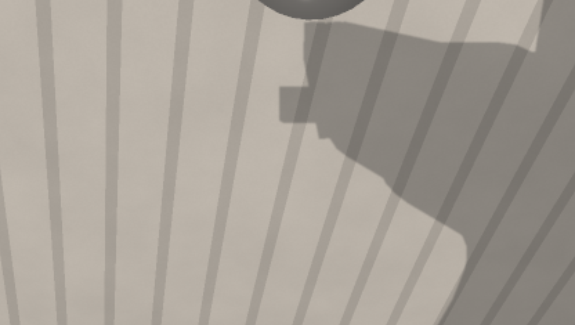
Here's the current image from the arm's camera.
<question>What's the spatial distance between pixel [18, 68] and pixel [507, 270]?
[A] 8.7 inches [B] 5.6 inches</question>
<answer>A</answer>
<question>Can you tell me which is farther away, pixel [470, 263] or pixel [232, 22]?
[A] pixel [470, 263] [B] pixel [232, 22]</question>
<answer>A</answer>
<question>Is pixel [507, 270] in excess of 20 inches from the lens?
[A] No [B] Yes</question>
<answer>A</answer>
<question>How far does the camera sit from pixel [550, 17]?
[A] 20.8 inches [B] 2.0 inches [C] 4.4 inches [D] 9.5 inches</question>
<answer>D</answer>
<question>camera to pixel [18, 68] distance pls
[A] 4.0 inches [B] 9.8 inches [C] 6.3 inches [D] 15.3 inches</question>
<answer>B</answer>
